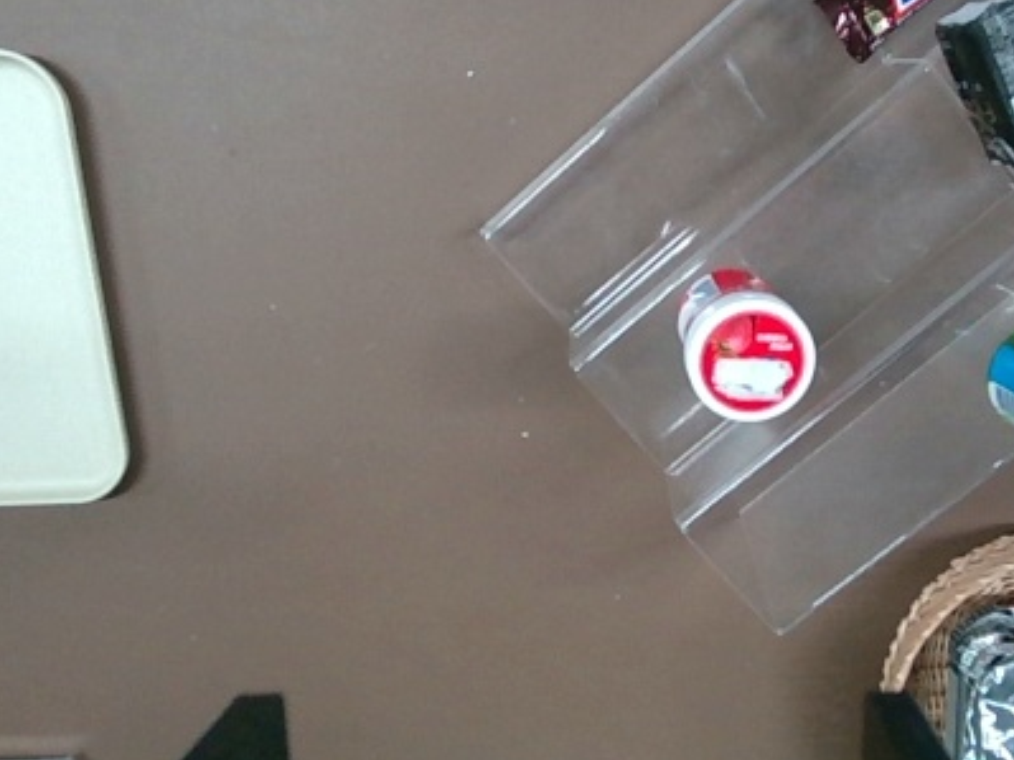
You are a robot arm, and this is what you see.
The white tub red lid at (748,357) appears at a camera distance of 384mm.
